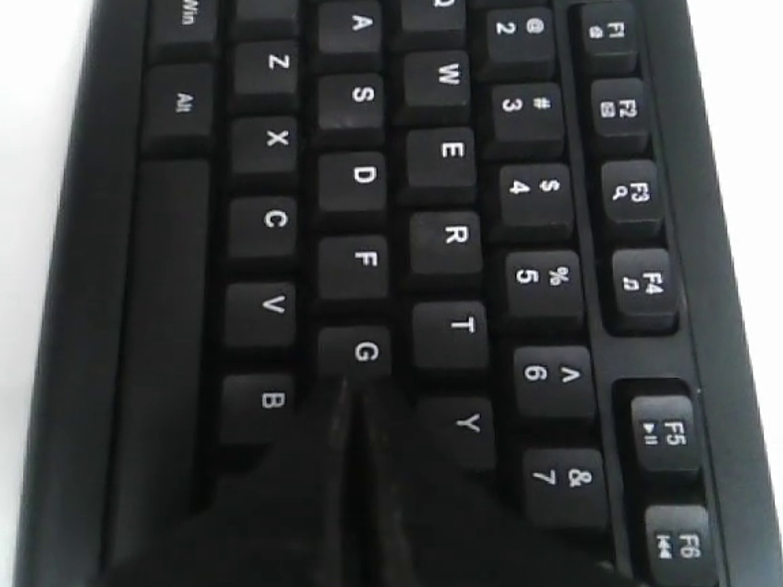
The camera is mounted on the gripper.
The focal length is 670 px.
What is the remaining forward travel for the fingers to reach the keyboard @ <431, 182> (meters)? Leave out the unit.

0.036

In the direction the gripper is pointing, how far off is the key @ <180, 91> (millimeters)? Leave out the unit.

56

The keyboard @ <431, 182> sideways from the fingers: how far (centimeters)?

right by 1.7

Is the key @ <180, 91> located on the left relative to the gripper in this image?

Yes.

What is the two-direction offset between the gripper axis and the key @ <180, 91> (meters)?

left by 0.038, up by 0.058

